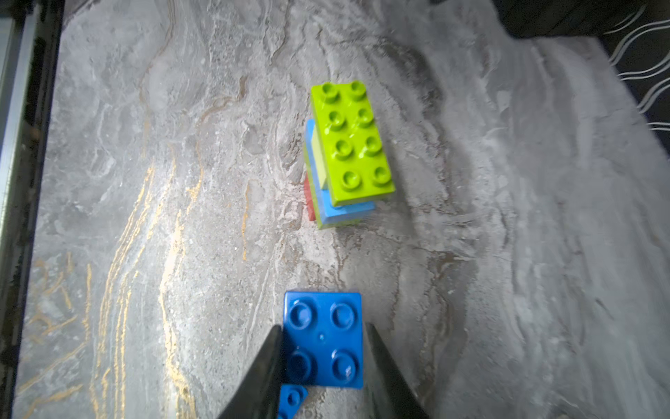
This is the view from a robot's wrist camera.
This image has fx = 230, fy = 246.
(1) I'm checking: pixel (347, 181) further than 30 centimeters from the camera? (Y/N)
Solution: N
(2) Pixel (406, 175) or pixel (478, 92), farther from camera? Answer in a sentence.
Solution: Comparing pixel (478, 92) and pixel (406, 175), the more distant object is pixel (478, 92).
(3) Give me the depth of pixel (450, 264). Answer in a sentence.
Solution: Pixel (450, 264) appears at a camera distance of 22.9 centimeters.
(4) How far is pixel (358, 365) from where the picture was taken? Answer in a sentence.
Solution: The distance from the camera to pixel (358, 365) comes out to 8.8 centimeters.
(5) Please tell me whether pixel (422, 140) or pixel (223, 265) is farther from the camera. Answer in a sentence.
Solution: Given pixel (422, 140) and pixel (223, 265), the farther one from the lens is pixel (422, 140).
